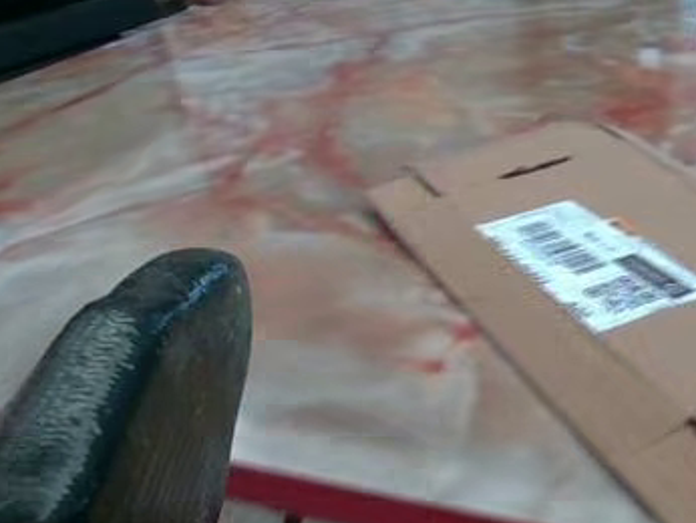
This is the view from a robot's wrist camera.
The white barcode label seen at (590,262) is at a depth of 310 millimetres.
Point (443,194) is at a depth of 393 millimetres.
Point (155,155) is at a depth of 537 millimetres.
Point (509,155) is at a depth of 425 millimetres.
